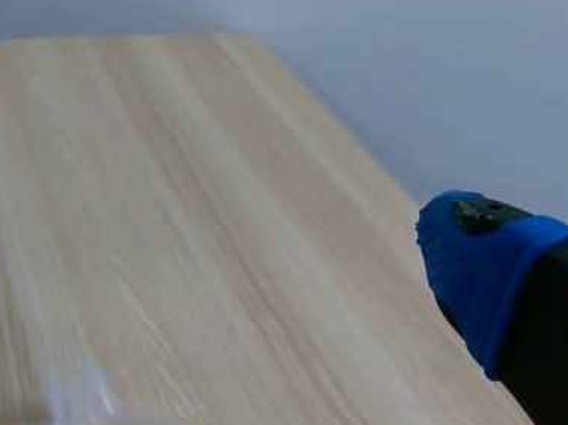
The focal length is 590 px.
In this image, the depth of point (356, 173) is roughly 0.621m.
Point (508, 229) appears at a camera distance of 0.092m.
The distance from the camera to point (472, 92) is 0.820m.
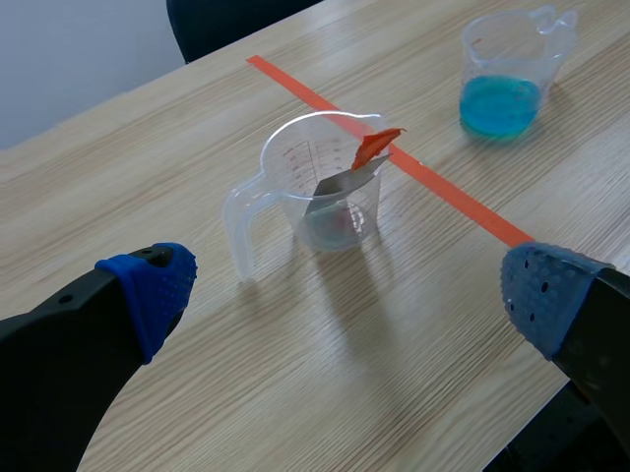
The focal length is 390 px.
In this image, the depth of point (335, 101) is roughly 0.465m.
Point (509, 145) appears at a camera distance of 0.382m.
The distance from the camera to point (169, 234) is 0.372m.
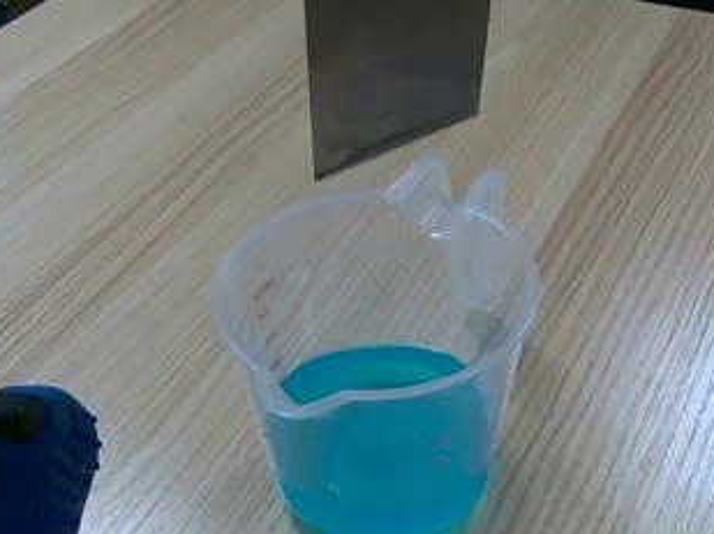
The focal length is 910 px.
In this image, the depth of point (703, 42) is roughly 0.565m.
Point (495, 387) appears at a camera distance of 0.259m.
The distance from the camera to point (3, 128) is 0.530m.
